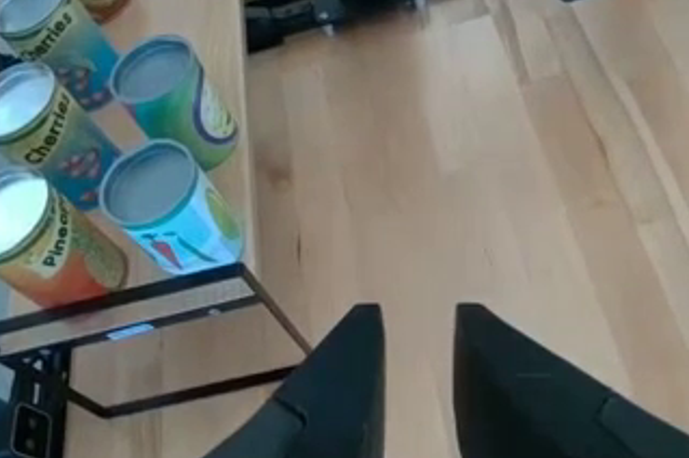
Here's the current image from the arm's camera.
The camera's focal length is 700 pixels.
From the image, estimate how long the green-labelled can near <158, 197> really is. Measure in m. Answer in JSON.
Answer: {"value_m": 0.090}
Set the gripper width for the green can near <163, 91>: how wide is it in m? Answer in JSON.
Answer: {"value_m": 0.056}
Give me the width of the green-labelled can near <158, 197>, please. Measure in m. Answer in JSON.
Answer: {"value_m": 0.056}
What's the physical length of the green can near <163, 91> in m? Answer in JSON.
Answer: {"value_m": 0.100}
